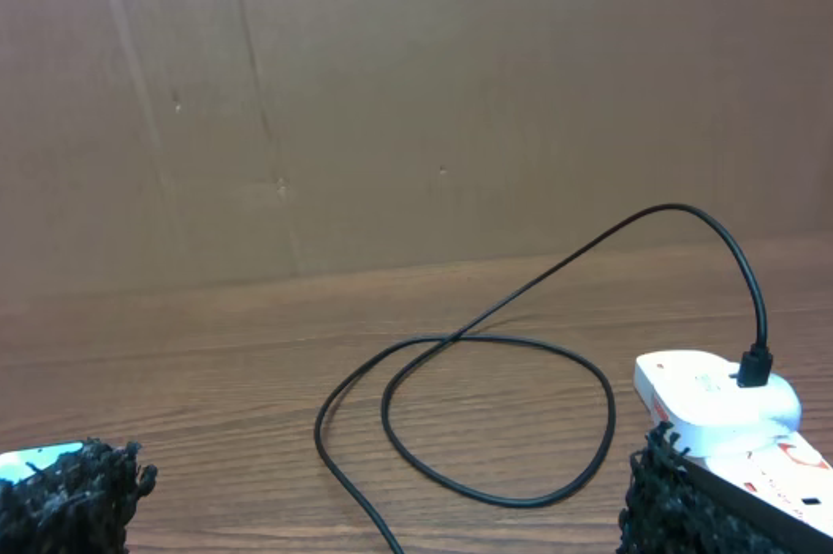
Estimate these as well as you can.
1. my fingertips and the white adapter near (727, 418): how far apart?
Something like 10.4 inches.
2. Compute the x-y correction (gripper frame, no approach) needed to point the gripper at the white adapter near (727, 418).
Go 7.3 inches to the right and 4.4 inches down.
